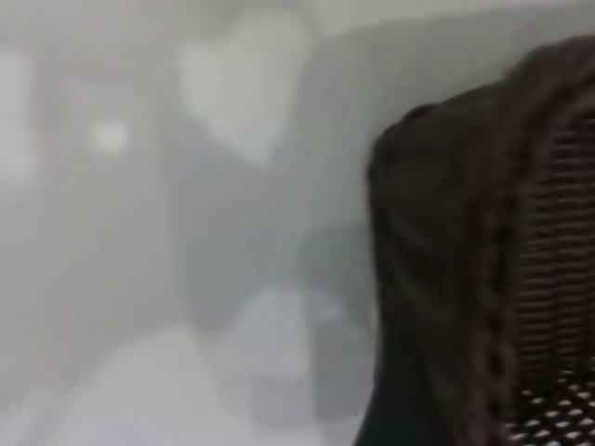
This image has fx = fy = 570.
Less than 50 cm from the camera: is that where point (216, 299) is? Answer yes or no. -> yes
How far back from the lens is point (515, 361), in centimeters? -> 27.5
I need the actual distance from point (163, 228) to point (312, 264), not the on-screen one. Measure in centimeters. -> 6.3
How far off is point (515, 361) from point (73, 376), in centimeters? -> 19.7
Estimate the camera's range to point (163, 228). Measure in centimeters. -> 20.9
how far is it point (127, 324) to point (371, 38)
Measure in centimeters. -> 14.3
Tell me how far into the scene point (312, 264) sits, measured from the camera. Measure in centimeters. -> 23.4
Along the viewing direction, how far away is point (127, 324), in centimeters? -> 21.2
